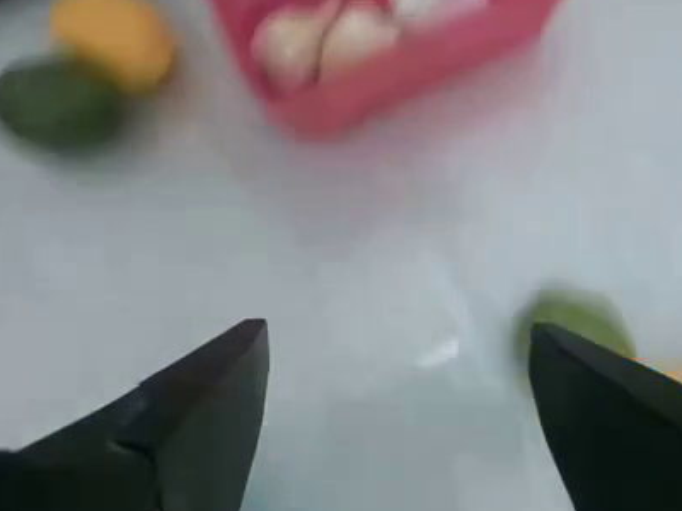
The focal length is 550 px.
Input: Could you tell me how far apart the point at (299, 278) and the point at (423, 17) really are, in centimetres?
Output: 15.1 cm.
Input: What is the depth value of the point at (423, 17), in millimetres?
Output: 277 mm.
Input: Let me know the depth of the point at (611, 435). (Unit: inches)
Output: 3.1 in.
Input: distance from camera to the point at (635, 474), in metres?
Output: 0.074 m.
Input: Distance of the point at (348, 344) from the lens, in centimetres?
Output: 29.2 cm.
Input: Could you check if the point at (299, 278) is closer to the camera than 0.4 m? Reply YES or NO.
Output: YES.
